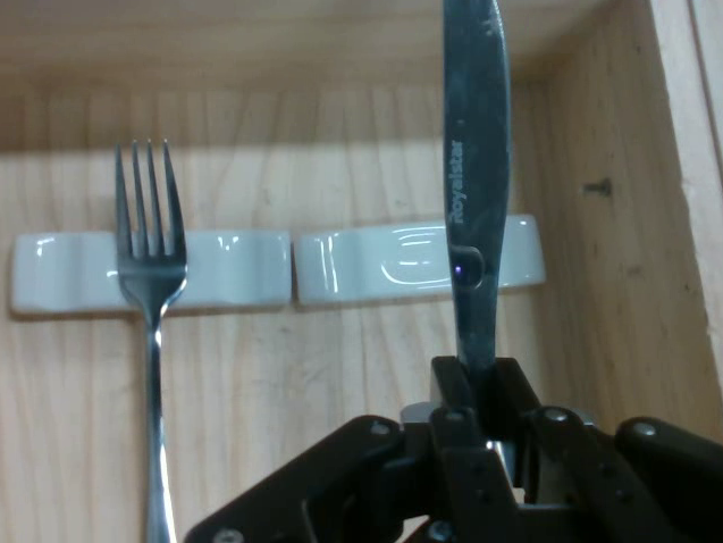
The fork near (154, 294) and the knife near (475, 169): which one is nearer to the camera? the knife
What distance separates the drawer wall near (616, 226) from the camera? 29.1 centimetres
depth of the point at (84, 267) 29.1 centimetres
What is the depth value of the point at (544, 22)? 29.4 centimetres
Is distance camera to the point at (586, 245) smaller than 20 centimetres? nope
